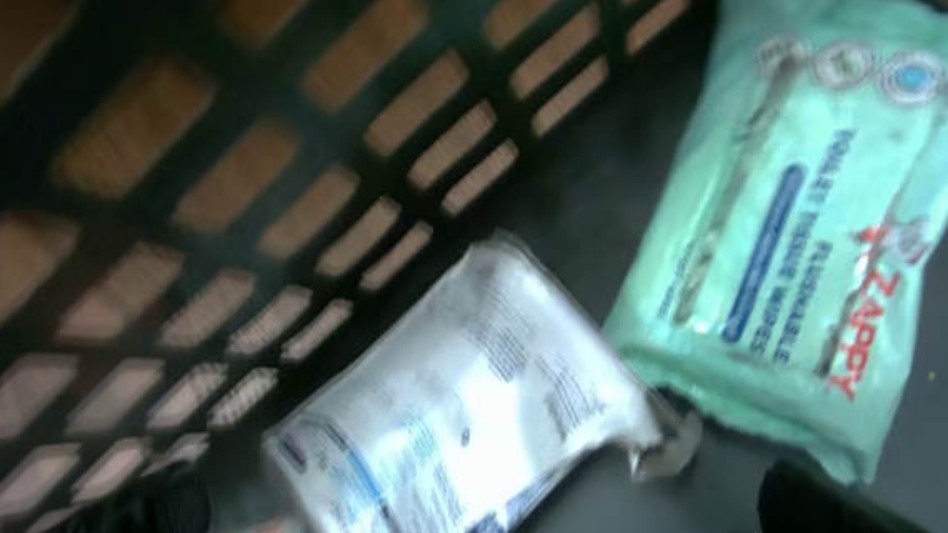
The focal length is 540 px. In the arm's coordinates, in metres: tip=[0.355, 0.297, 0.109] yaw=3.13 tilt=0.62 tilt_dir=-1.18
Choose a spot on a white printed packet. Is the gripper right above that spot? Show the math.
White printed packet: at (472, 415)
Spot straight below the gripper: (536, 444)
Gap right in the image ≈ -0.017 m
Gap up in the image ≈ 0.007 m
Image right, in the arm's axes = (cos(yaw), sin(yaw)) = (cos(3.13), sin(3.13)) = (-1.000, 0.012)
Image up, in the arm's axes = (-sin(yaw), cos(yaw)) = (-0.012, -1.000)
Move = gap right · image right + gap up · image up = -0.017 · (-1.000, 0.012) + 0.007 · (-0.012, -1.000) = (0.017, -0.007) m
Goal = tip + move = (0.355, 0.297) + (0.017, -0.007) = (0.372, 0.290) m
Length of the move = √(0.017² + (-0.007)²) = 0.018 m
Lined up (within 0.02 m)? 0.018 < 0.02, so yes
